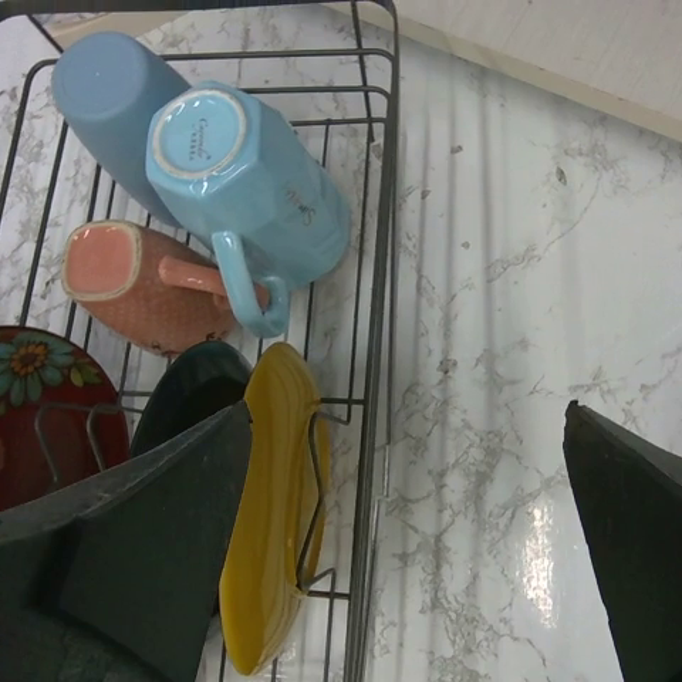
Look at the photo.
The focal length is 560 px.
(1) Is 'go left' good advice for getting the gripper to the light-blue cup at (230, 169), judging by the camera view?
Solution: yes
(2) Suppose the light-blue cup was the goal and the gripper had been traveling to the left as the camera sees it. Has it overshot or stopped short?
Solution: stopped short
